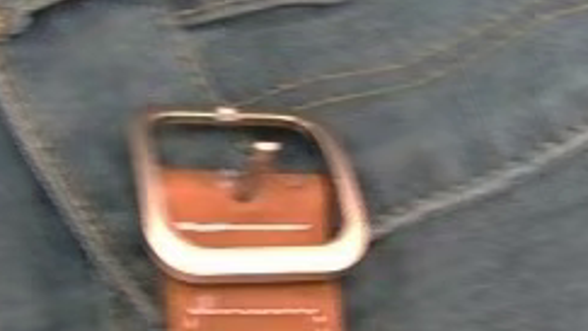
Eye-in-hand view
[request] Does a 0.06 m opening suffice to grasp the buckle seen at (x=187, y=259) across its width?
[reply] yes
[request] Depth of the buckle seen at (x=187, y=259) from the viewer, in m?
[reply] 0.164 m
